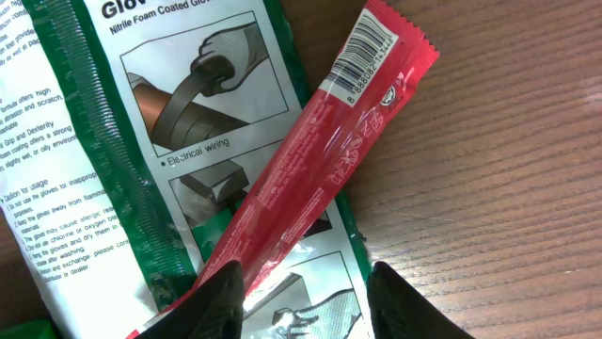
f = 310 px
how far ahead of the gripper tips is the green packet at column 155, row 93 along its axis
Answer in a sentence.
The axial distance from the jaws to the green packet at column 155, row 93 is 3.7 centimeters.
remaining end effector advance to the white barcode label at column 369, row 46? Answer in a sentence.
The gripper's remaining advance to be level with the white barcode label at column 369, row 46 is 3.7 centimeters.
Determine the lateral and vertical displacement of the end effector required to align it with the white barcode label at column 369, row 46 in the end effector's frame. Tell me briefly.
Shift 2.3 centimeters to the right and 6.4 centimeters up.
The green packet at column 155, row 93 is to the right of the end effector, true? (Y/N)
N
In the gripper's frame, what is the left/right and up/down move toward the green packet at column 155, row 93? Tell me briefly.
Go 5.1 centimeters to the left and 4.9 centimeters up.
